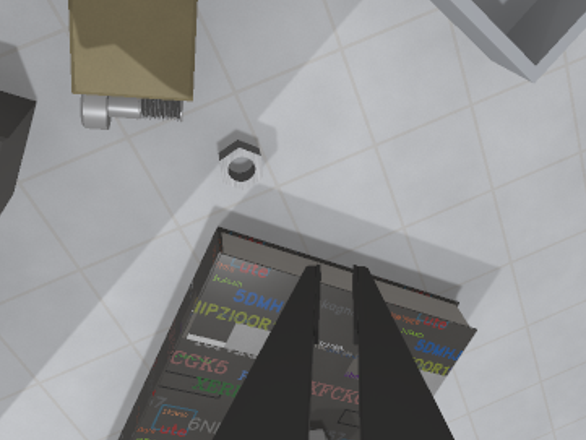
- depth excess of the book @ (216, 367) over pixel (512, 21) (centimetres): 4.5
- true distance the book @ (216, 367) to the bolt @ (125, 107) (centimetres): 14.1
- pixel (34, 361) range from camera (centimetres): 31.9
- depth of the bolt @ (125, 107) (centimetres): 24.3
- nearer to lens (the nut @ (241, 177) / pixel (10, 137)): pixel (10, 137)
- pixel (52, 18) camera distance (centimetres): 23.7
